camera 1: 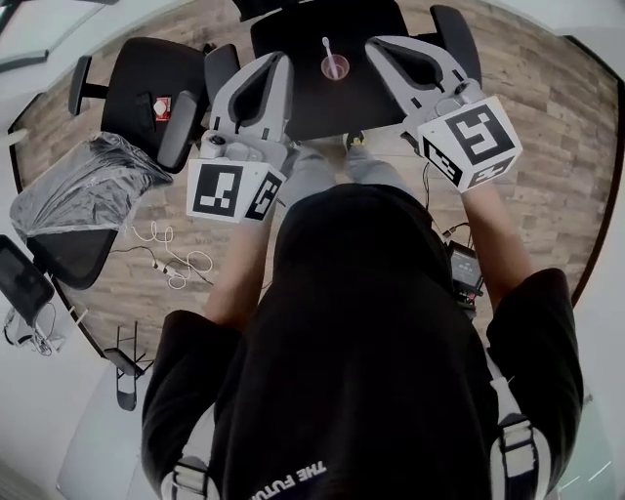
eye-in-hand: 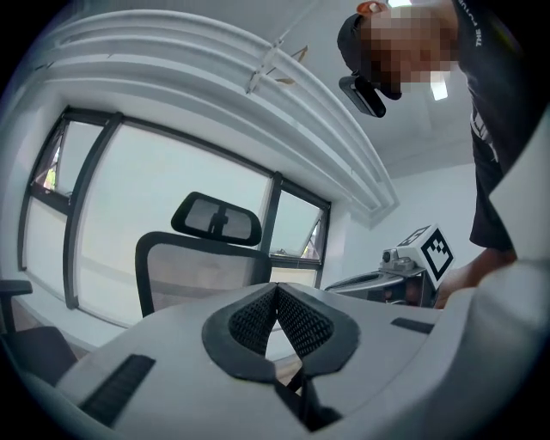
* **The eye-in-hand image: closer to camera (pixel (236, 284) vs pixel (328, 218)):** pixel (236, 284)
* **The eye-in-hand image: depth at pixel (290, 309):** 0.09 m
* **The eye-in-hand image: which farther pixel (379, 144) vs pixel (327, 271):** pixel (379, 144)
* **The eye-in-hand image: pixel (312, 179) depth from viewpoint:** 1.34 m
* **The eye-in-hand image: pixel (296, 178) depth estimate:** 1.39 m
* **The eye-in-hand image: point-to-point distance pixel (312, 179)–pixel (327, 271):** 1.16 m
